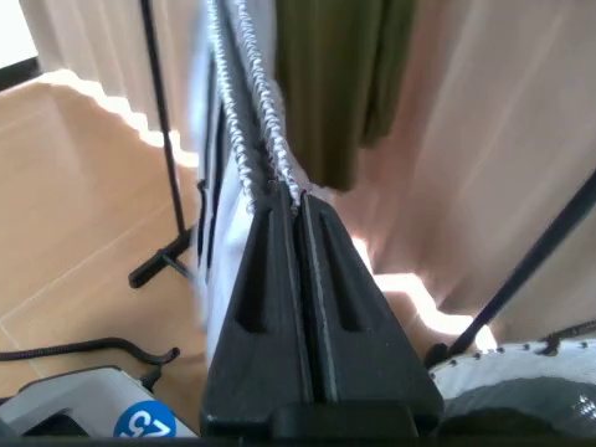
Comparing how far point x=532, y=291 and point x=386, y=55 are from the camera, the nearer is point x=386, y=55.
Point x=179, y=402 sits 879 mm from the camera.
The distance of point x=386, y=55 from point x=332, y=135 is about 198 mm.
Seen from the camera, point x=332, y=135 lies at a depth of 856 mm.
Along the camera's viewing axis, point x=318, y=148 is 878 mm out.
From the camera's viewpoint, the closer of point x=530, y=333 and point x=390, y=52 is point x=390, y=52.
